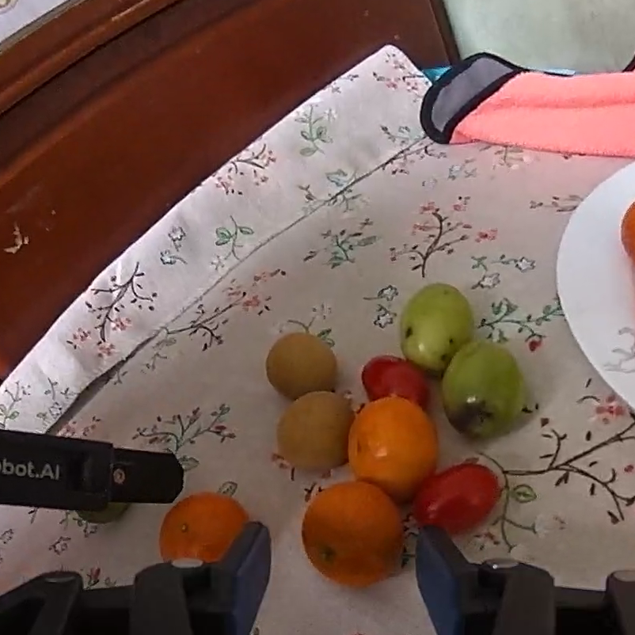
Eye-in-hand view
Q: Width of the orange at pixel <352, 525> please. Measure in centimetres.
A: 3.0 cm
